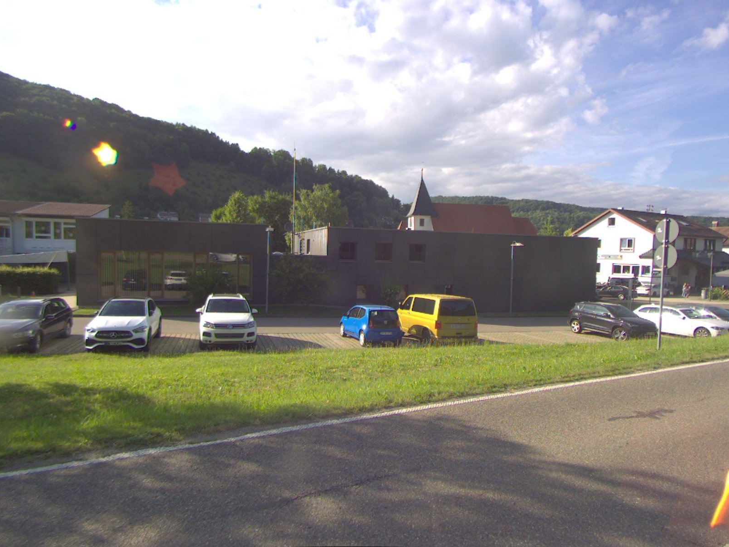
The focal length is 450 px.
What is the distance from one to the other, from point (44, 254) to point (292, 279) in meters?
23.6

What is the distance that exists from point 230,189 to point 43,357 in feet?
151

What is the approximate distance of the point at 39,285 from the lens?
33.1 meters

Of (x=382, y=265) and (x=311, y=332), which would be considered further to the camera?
(x=382, y=265)

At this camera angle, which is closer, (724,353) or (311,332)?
(724,353)

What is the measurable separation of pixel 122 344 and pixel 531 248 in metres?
29.0

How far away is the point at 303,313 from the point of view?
84.1 ft

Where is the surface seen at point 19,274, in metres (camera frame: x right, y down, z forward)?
(-25.71, 0.09, 32.66)

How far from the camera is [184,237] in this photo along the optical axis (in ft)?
87.4

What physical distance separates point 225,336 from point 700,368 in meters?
12.6

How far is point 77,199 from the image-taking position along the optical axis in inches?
1932

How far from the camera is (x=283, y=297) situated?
2868cm

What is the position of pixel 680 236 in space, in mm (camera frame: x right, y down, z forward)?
(41379, -4690, 60129)

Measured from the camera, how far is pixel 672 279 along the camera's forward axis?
57.6 metres

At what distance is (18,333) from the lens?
13.2 metres

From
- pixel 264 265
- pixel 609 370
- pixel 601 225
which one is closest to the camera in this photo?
pixel 609 370

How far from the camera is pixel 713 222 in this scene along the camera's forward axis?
7319 cm

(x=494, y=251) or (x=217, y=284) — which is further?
(x=494, y=251)

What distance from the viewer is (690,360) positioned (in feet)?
28.3

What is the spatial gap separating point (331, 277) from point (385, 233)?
5.62 m

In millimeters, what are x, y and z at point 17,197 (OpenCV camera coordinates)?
(-37616, -7944, 47524)

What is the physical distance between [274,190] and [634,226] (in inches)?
2077

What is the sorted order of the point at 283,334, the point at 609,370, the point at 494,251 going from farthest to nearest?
the point at 494,251, the point at 283,334, the point at 609,370
